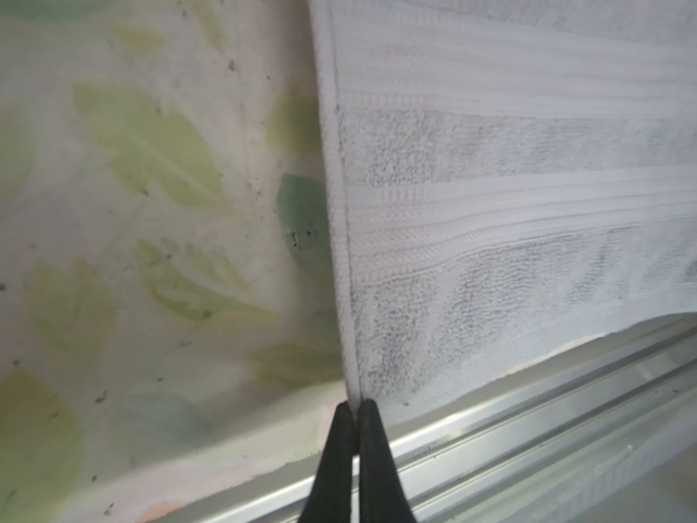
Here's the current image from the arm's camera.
distance from camera to the surface at x=666, y=46 ... 4 inches
which nearer the surface at x=38, y=439 vs the surface at x=629, y=110 ... The surface at x=38, y=439
estimated depth of the surface at x=620, y=164 ... 5 inches
3D distance between the surface at x=629, y=110 and the surface at x=53, y=469 ... 9 inches
